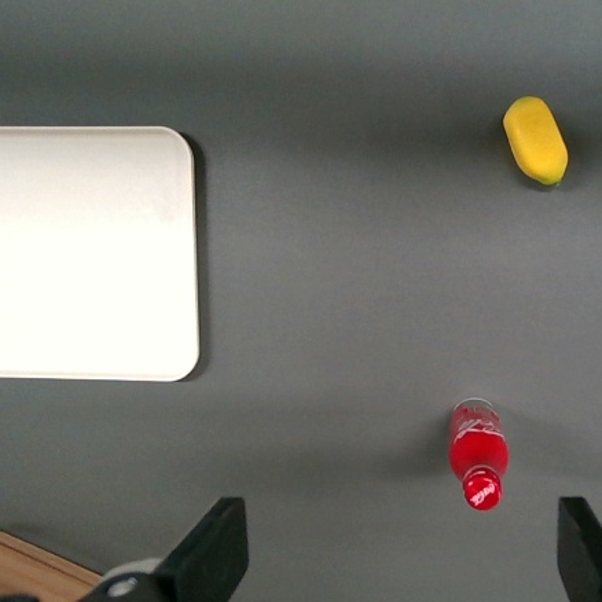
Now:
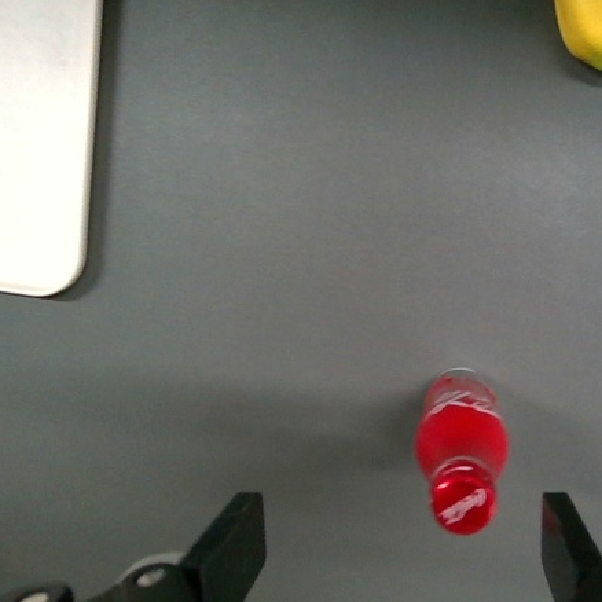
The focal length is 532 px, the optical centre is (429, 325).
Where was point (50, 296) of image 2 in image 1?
[180, 379]
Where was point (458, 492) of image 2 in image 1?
[478, 487]
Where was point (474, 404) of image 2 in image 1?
[484, 429]
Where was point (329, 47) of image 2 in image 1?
[354, 185]
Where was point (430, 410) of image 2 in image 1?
[456, 435]
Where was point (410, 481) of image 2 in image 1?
[446, 483]
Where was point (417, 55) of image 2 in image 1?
[416, 184]
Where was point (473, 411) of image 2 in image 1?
[483, 434]
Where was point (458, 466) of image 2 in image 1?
[477, 471]
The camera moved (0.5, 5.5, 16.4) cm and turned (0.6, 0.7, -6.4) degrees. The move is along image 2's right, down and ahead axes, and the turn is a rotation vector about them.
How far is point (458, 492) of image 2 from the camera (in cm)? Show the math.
Match in image 1: (478, 487)
Lens distortion: small
With the camera's turn undone = (478, 487) rotated by (-0.6, -0.7, 6.4) degrees = (453, 497)
Parallax in x = 453 - 458 = -5 px, too small to triangulate
Depth ≈ 22.0 cm
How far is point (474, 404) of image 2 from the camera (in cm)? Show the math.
Match in image 1: (484, 429)
Lens distortion: small
With the camera's turn undone = (484, 429) rotated by (-0.6, -0.7, 6.4) degrees = (465, 440)
Parallax in y = 440 - 404 = 36 px
Pixels from centre = 440 - 325 = 115 px
Depth = (focal length × move down - pixels from centre × move ahead) / parallax = (532 × 5.5 - 115 × 16.4) / 36 = (2926 - 1886) / 36 = 1040 / 36 = 28.9 cm
